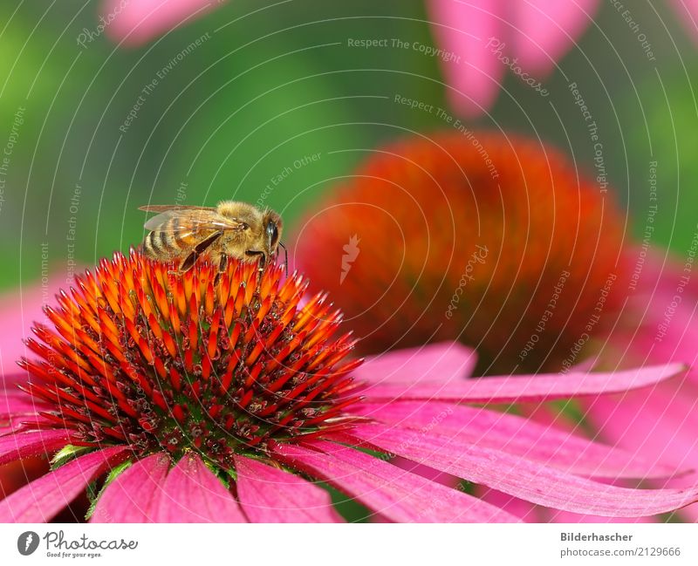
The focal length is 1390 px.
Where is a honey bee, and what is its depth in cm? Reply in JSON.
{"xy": [212, 234], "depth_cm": 14.1}
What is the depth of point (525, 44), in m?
0.172
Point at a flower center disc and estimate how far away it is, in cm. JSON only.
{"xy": [190, 358], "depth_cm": 12.8}
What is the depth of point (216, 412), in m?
0.127
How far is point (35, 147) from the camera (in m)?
0.173
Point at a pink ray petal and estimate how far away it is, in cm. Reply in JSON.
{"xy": [518, 438], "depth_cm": 14.1}
